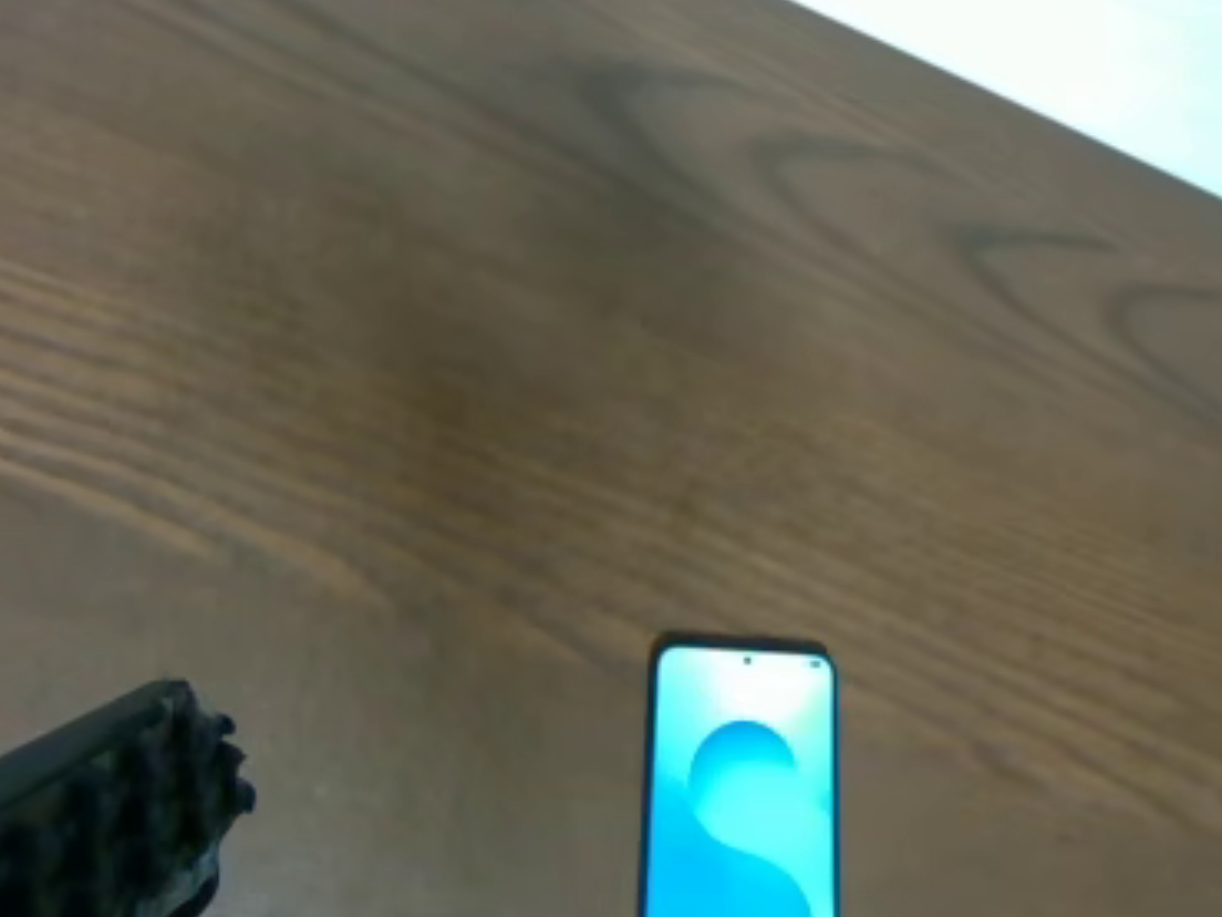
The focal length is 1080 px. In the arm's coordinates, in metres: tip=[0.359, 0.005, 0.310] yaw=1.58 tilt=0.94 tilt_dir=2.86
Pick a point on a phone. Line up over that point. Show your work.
Phone: at (735, 912)
Where the gripper would land: (410, 833)
Gap right in the image ≈ 0.115 m
Gap up in the image ≈ -0.023 m
Image right, in the arm's axes = (cos(yaw), sin(yaw)) = (cos(1.58), sin(1.58)) = (-0.009, 1.000)
Image up, in the arm's axes = (-sin(yaw), cos(yaw)) = (-1.000, -0.009)
Move = gap right × image right + gap up × image up = 0.115 × (-0.009, 1.000) + (-0.023) × (-1.000, -0.009) = (0.022, 0.115) m
Target = tip + move = (0.359, 0.005) + (0.022, 0.115) = (0.381, 0.120) m
Distance to move = √(0.022² + 0.115²) = 0.117 m
Lined up to begin with (within 0.02 m)? 0.117 ≥ 0.02, so no
